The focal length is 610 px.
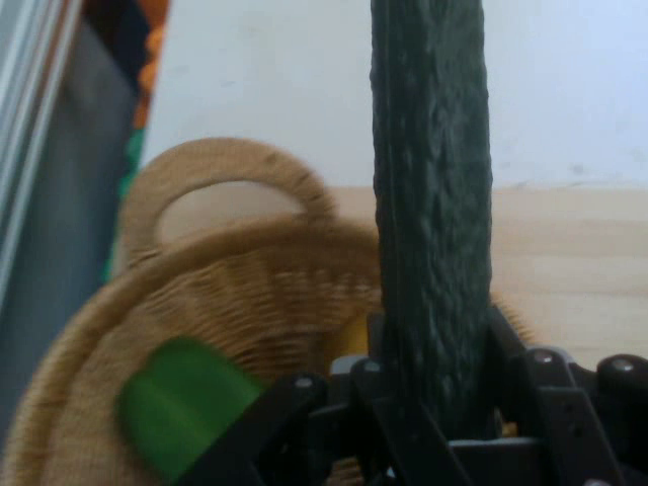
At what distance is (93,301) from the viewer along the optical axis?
29.8 centimetres

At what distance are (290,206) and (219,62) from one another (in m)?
0.141

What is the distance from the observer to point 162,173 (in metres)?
0.276

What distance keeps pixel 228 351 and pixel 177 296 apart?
0.045 m

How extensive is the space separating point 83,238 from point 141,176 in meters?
0.413

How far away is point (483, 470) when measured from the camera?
0.109m

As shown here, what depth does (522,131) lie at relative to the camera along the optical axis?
0.416m

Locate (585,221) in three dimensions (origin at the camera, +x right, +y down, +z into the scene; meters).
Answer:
(0.157, -0.013, 0.372)

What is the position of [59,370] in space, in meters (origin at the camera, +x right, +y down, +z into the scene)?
(-0.125, 0.061, 0.292)

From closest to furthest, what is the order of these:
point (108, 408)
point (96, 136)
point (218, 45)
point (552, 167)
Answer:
point (108, 408) → point (552, 167) → point (218, 45) → point (96, 136)

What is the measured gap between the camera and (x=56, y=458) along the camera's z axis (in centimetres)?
29.5

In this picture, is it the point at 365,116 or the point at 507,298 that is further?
the point at 365,116

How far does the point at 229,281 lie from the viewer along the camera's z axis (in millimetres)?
332

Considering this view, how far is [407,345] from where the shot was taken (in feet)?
0.494

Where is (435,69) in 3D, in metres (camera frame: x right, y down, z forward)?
(0.025, -0.039, 0.139)

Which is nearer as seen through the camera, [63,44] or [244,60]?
[244,60]

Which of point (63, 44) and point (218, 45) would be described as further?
point (63, 44)

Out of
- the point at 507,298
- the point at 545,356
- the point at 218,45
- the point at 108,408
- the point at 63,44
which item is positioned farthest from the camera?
the point at 63,44

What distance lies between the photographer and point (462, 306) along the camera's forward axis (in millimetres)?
150

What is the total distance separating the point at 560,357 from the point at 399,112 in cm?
6.7

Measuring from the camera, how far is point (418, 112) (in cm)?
14.1

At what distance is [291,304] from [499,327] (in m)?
0.199

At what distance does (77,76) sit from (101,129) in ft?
0.227
